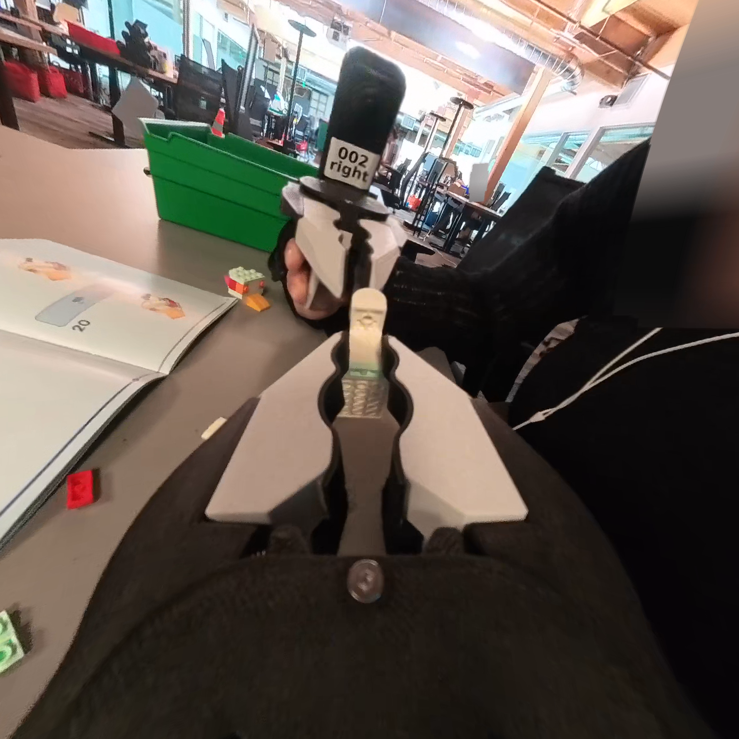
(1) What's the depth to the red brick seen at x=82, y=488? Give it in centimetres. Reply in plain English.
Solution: The range from the camera to the red brick seen at x=82, y=488 is 13.7 cm.
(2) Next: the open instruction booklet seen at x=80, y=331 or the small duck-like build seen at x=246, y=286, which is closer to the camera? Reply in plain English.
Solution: Weighing the open instruction booklet seen at x=80, y=331 against the small duck-like build seen at x=246, y=286 for camera distance, the nearer is the open instruction booklet.
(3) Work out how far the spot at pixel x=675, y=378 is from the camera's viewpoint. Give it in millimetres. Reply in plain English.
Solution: From the viewpoint of this photo, the spot at pixel x=675, y=378 is 191 mm away.
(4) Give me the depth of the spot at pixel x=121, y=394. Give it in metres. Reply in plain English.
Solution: The camera is separated from the spot at pixel x=121, y=394 by 0.170 m.
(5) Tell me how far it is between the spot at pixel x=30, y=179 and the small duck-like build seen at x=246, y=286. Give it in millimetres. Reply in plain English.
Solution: distance from the spot at pixel x=30, y=179 to the small duck-like build seen at x=246, y=286 is roughly 323 mm
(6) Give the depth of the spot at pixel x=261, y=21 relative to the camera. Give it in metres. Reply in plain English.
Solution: In camera coordinates, the spot at pixel x=261, y=21 has a depth of 4.972 m.
